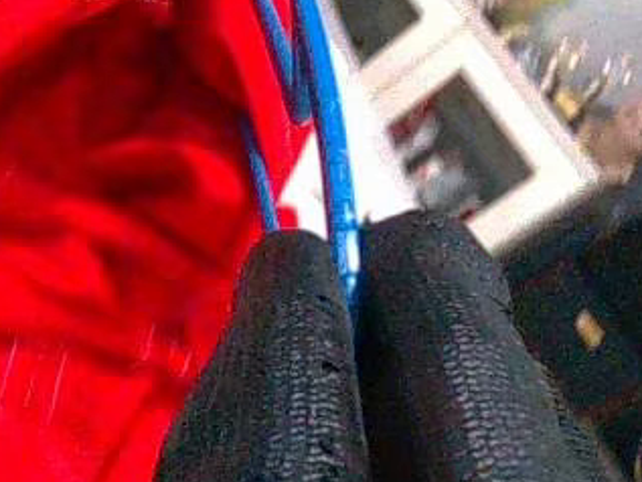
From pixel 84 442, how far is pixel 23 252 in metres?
0.055

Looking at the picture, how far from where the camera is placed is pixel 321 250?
8.5 centimetres

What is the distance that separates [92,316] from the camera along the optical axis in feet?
0.761

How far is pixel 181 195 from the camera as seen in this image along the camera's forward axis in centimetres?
22.9

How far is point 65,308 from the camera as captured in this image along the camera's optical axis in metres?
0.228

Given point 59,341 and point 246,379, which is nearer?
point 246,379

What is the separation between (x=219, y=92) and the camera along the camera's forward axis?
22.0 cm

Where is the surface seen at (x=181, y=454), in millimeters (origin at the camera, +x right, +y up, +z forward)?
(-11, -17, 65)

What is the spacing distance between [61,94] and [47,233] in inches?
1.59

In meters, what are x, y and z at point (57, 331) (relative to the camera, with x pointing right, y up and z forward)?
(-0.073, -0.024, 0.223)

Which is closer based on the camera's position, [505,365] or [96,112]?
[505,365]

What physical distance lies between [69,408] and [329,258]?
15.4 cm

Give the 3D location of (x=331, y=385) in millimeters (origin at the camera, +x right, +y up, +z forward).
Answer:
(1, -11, 66)

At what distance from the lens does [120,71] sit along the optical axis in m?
0.223

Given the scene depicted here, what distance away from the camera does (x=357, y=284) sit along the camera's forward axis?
0.087m

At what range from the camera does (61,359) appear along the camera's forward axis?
8.71 inches

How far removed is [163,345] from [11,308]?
47mm

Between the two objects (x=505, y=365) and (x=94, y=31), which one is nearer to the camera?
(x=505, y=365)

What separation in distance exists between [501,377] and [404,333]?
1.0 centimetres

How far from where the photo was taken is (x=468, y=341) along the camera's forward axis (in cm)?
6.9
